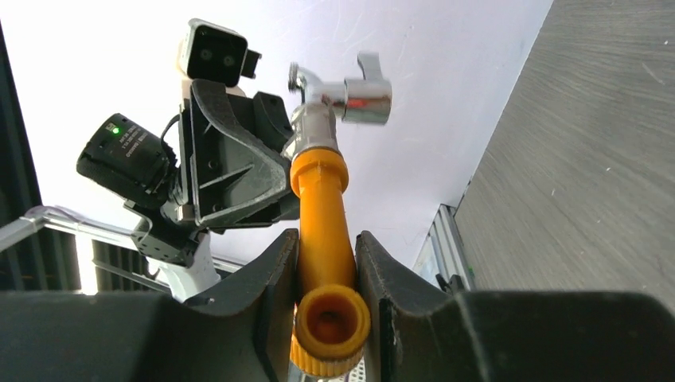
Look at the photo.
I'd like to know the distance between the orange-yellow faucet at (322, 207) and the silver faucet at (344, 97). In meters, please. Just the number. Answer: 0.088
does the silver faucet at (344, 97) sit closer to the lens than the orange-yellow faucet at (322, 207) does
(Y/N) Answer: N
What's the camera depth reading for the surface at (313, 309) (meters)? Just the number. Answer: 0.100
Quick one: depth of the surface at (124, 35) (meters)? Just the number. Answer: 0.632
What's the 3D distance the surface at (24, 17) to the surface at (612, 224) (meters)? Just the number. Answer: 0.946
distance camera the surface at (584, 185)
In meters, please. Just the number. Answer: 0.310
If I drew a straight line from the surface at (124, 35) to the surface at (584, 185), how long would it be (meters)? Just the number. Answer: 0.752
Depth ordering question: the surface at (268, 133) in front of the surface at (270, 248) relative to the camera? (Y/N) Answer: N
